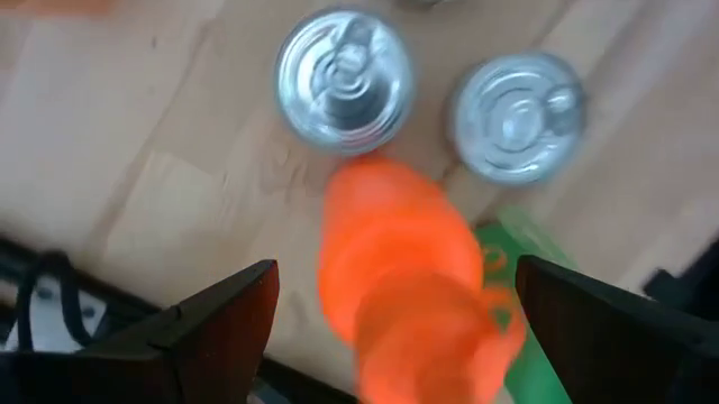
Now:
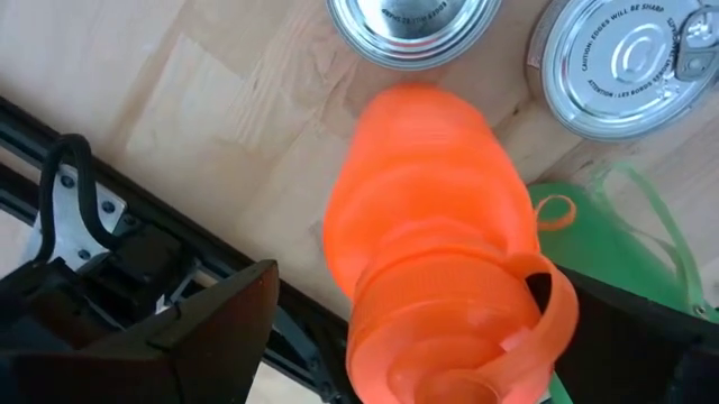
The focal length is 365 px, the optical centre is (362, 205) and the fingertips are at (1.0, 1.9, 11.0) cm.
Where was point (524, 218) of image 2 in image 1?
[473, 253]
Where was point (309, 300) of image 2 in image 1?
[294, 372]
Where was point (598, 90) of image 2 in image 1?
[501, 150]
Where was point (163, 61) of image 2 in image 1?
[138, 173]
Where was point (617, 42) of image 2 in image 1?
[504, 114]
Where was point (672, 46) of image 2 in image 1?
[544, 113]
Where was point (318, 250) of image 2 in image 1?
[299, 320]
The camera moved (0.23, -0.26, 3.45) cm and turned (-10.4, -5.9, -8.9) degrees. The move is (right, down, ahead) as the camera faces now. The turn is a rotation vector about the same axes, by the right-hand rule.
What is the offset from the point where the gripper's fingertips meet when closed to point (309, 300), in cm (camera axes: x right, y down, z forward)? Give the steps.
Same point in image 1: (294, 372)
Lens distortion: small, but the shift is too small to rely on once the turn is undone
Depth ≈ 31.1 cm
Right of the camera = (x - centre x) · depth / focal length = (309 - 362) · 31.1 / 365 = -4.5 cm
Down from the camera = (y - centre y) · depth / focal length = (300 - 205) · 31.1 / 365 = 8.1 cm
Offset = (right, down, depth) - fingertips = (-4.5, 8.1, 31.1) - (1.0, 1.9, 11.0) = (-5.5, 6.2, 20.1) cm
Is that point where the fingertips would close? no
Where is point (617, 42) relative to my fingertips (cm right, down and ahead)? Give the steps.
Same point in image 1: (504, 114)
Lens distortion: small
With the camera's turn undone = (504, 114) rotated by (10.4, 5.9, 8.9) degrees = (579, 62)
Shift in x = 579 - 617 = -38 px
Pixels from centre = 579 - 362 = 217 px
Depth = (focal length · move right - pixels from centre · move ahead) / shift = (365 · 0.23 - 217 · 3.45) / (-38) = (83.95 - 748.65) / (-38) = -664.7 / (-38) = 17.5 cm
Right of the camera ≈ 12.4 cm
Down from the camera ≈ -8.0 cm
Offset = (right, down, depth) - fingertips = (12.4, -8.0, 17.5) - (1.0, 1.9, 11.0) = (11.4, -9.9, 6.5) cm
Is that point where the fingertips would close? no
